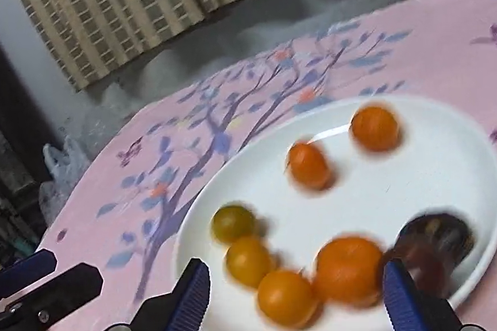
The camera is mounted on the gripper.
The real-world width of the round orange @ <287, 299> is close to 4 cm.
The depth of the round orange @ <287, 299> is 19 cm.
